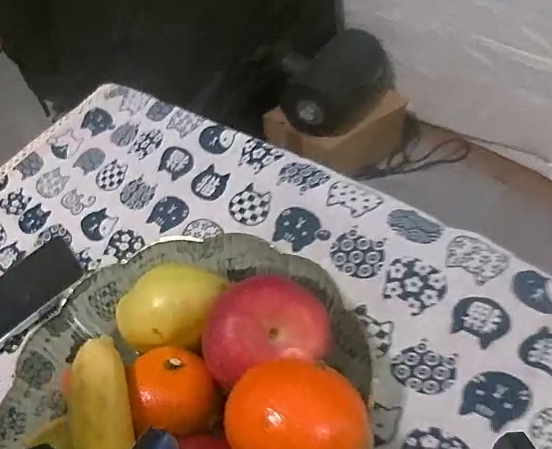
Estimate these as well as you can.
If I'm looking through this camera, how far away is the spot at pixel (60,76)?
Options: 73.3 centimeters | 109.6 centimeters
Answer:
73.3 centimeters
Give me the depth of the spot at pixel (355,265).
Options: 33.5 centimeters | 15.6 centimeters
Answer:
33.5 centimeters
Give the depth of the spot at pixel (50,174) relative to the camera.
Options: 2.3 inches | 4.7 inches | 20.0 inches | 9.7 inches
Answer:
20.0 inches
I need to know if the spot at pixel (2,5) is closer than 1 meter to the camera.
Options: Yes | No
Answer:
Yes
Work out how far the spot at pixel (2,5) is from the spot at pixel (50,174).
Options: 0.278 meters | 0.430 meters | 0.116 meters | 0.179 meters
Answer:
0.430 meters
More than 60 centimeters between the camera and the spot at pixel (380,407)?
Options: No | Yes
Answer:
No
